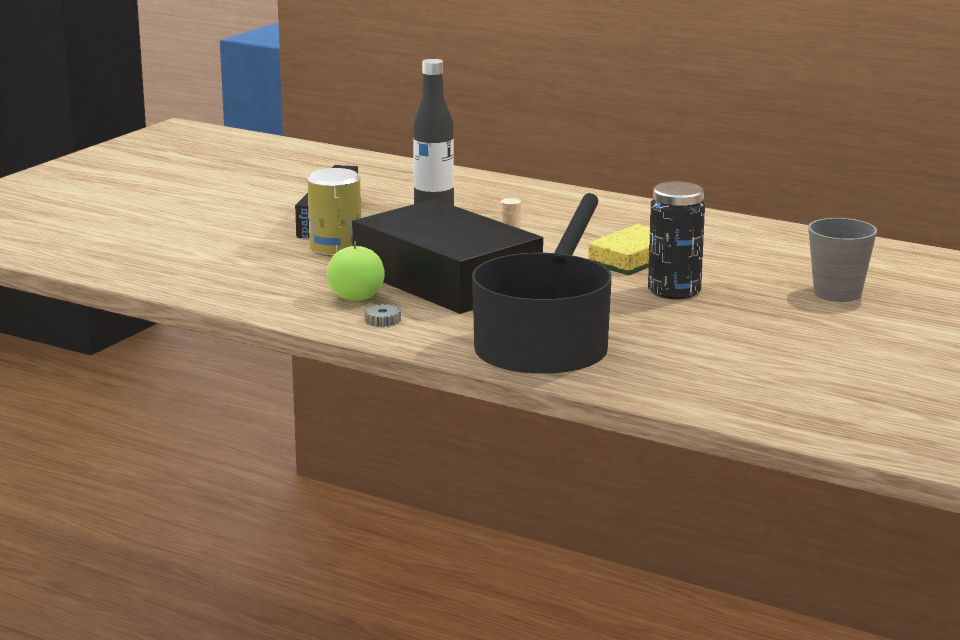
Query: What's the camera depth reading for the sponge at column 622, row 250?
Result: The sponge at column 622, row 250 sits about 2.53 metres away.
Query: Please report the distance between the lens and the pot at column 543, row 322.
Result: It's about 2.19 metres away.
Query: What distance separates the cup at column 840, row 257 from the camera?
Result: Depth: 2.41 metres.
Query: How far off is the jar at column 676, row 240 from whoever took this picture?
Result: Approximately 2.41 metres.
